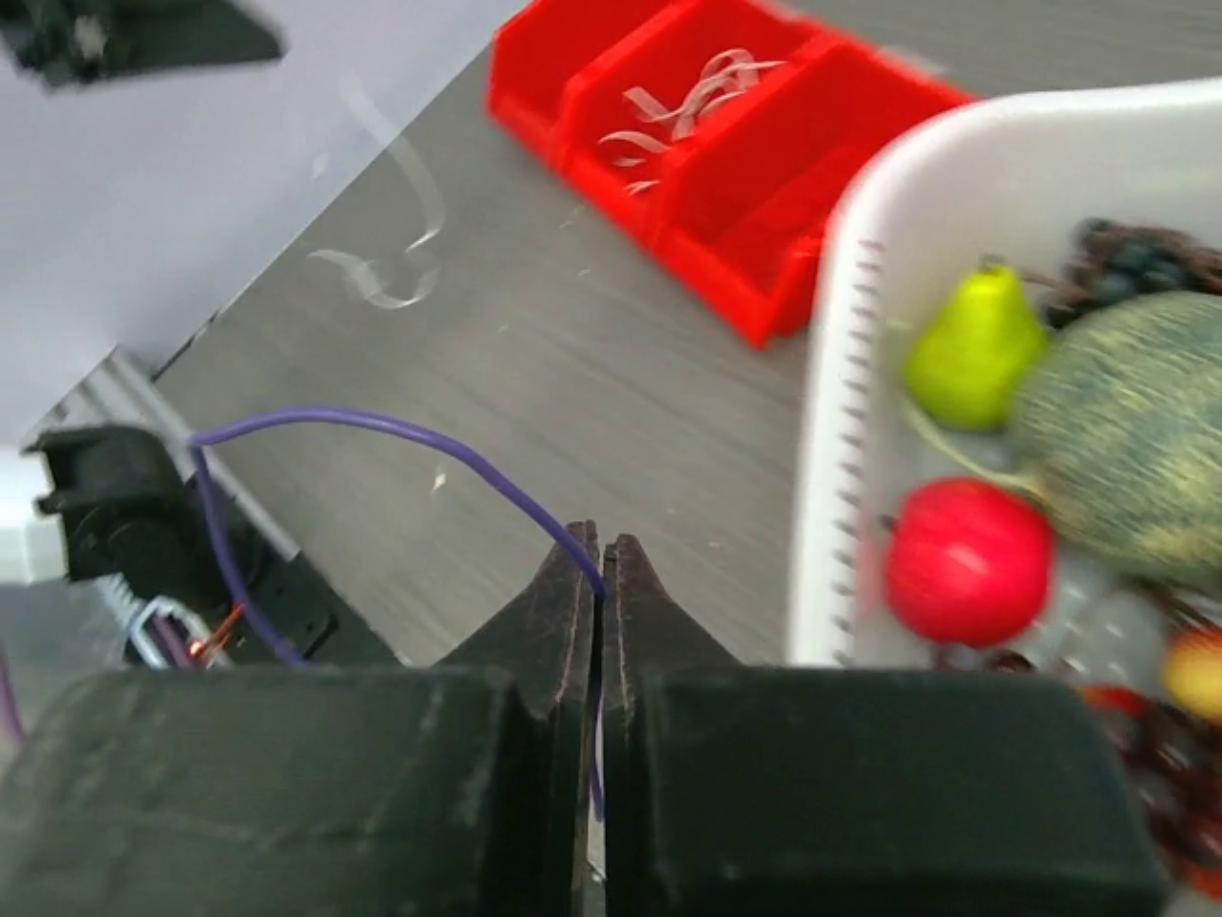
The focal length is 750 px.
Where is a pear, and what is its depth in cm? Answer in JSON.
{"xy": [969, 358], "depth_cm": 35.9}
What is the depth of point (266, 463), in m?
0.57
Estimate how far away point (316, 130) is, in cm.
71.9
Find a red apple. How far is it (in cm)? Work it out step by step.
Position in the image: (969, 558)
Opposite edges: (957, 641), (983, 481)
Size in pixels = sqrt((983 - 957)^2 + (641 - 481)^2) = 162 px
Physical size ≈ 7.1 cm
Depth = focal length * physical size / size in pixels = 750 * 7.1 / 162 = 32.9 cm
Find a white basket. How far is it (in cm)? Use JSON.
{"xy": [999, 176], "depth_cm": 34.4}
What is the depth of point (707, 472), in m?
0.45
